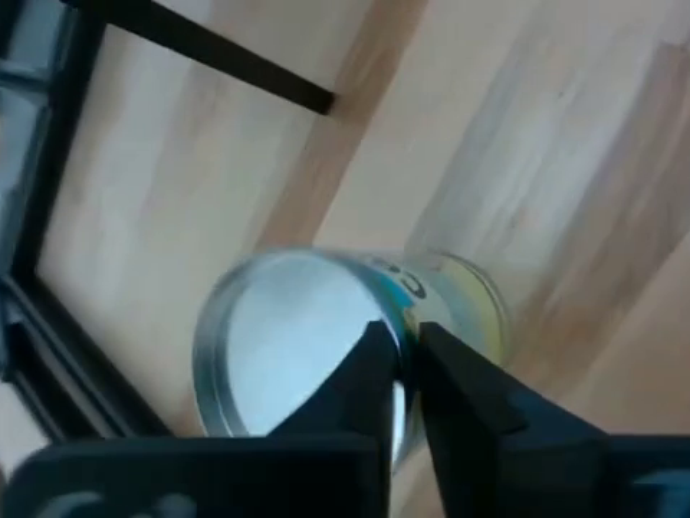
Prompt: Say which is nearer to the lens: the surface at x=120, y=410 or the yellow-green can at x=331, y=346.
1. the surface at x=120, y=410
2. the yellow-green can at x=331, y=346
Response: 2.

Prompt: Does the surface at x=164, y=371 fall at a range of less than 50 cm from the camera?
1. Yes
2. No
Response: 1.

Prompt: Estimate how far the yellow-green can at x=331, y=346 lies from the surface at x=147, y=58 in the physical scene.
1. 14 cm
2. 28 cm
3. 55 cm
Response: 2.

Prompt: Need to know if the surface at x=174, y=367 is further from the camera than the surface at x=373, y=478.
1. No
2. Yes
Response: 2.

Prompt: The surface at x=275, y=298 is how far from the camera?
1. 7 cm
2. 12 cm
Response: 2.

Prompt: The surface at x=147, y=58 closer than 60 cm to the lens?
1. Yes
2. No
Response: 1.

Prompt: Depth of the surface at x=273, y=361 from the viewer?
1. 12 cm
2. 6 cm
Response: 1.

